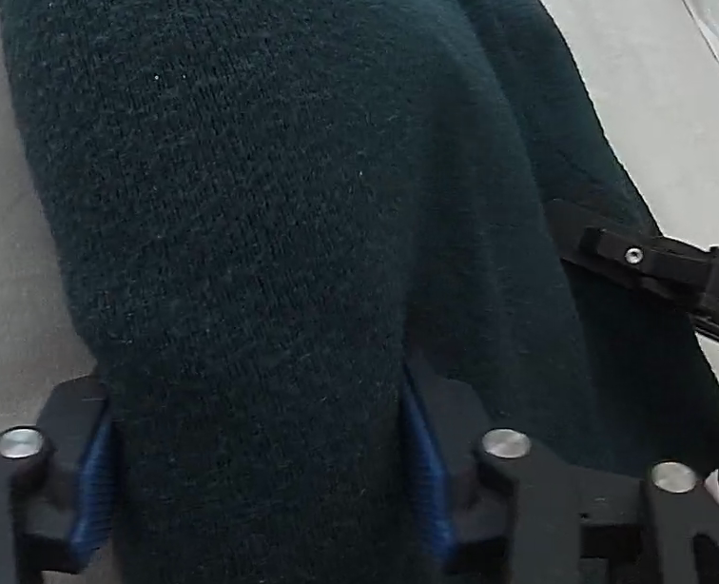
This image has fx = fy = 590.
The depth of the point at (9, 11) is 10 cm.
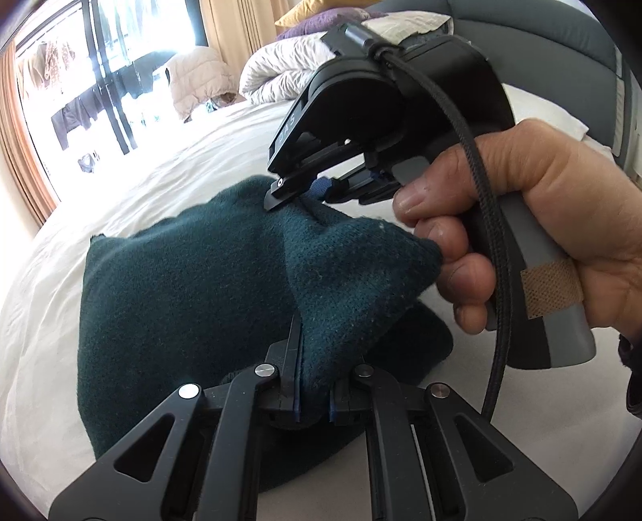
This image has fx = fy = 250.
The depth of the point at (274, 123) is 62 cm.
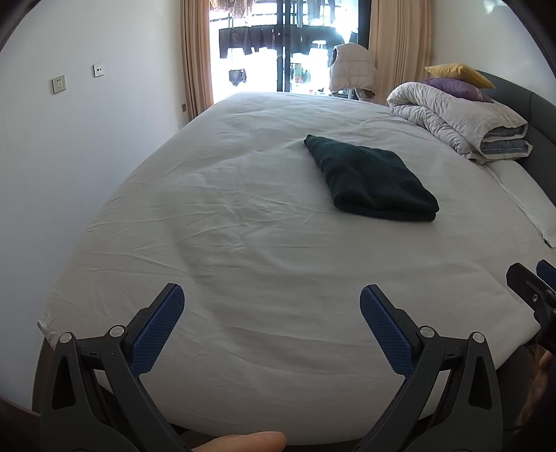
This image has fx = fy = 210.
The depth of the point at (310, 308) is 22 cm.
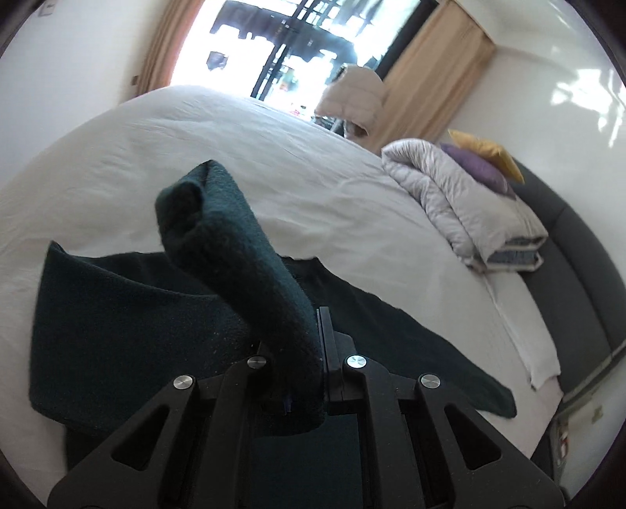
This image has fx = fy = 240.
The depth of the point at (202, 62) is 204 cm.
